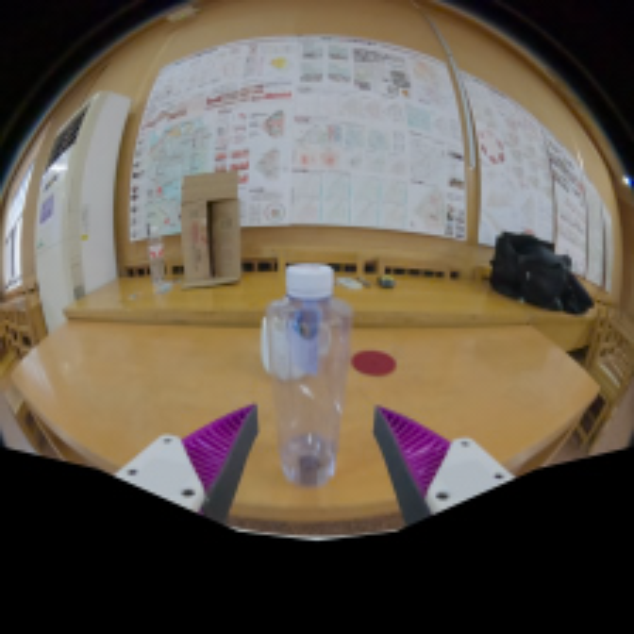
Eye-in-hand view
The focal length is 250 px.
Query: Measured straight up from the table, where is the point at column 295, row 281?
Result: Approximately 224 millimeters.
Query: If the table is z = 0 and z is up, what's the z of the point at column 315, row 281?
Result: Approximately 225 millimeters.
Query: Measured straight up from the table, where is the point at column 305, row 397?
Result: Approximately 140 millimeters.
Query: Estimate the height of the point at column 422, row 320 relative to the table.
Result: Approximately 20 millimeters.
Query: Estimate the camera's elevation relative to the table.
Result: Approximately 266 millimeters.
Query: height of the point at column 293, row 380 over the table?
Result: Approximately 155 millimeters.
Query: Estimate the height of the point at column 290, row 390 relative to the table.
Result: Approximately 145 millimeters.
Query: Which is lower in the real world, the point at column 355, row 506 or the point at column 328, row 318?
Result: The point at column 355, row 506.
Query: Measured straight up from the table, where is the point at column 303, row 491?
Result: Approximately 0 millimeters.
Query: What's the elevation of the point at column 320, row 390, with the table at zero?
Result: Approximately 147 millimeters.
